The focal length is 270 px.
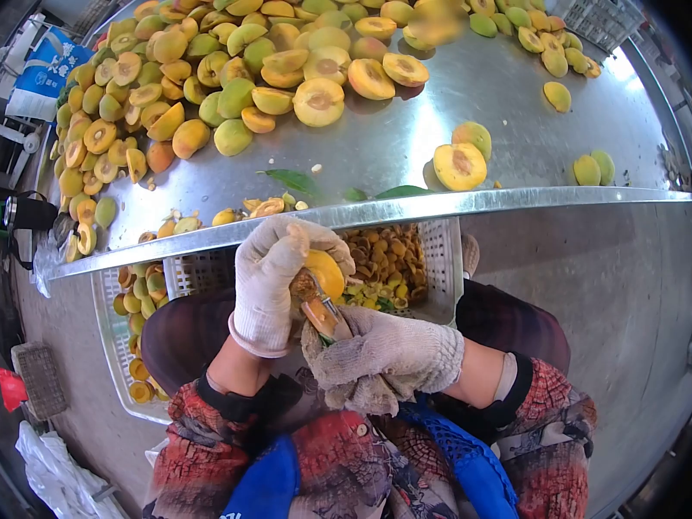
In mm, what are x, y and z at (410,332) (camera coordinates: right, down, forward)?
(51, 56, 197)

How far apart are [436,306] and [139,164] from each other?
0.634m

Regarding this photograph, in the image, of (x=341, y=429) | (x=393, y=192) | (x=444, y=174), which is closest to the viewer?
(x=341, y=429)

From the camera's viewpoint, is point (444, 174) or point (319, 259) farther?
point (444, 174)

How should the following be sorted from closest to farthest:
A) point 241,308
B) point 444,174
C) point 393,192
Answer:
point 241,308, point 444,174, point 393,192

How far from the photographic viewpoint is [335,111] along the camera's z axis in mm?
302

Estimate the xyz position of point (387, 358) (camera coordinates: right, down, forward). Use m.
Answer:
(0.031, 0.071, 0.180)

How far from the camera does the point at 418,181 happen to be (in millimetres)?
316

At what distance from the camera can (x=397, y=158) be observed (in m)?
0.321

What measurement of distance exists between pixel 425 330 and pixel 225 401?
196 millimetres

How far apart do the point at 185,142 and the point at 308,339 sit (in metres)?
0.330

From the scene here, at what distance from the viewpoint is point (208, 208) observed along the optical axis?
334 millimetres

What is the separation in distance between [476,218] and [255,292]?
688 millimetres

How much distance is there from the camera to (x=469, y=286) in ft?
1.654

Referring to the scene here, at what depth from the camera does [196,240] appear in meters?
0.282

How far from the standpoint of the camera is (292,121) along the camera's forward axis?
1.098 feet

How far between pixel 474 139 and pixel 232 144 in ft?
1.059

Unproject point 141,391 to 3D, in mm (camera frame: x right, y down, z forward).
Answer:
(-602, 403, 539)

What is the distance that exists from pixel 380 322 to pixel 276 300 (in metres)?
0.082

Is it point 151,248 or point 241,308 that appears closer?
point 241,308

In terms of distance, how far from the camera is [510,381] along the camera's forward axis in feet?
0.632

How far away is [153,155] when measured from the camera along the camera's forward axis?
1.060 feet
